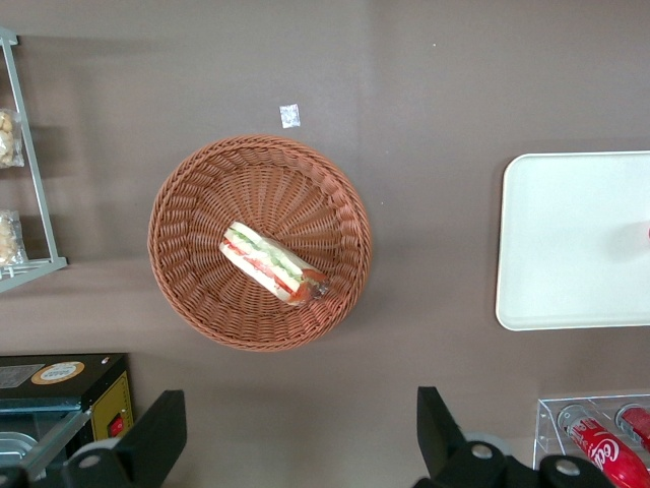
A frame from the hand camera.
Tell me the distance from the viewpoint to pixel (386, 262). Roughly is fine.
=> Close to 58 cm.
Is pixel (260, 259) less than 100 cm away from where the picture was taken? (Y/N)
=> Y
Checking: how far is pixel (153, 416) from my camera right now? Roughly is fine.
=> I'd estimate 12 cm.
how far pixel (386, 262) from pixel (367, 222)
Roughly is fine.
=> About 10 cm apart.
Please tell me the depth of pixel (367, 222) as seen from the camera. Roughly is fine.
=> Its depth is about 51 cm.
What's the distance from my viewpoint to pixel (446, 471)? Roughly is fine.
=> Depth: 10 cm.
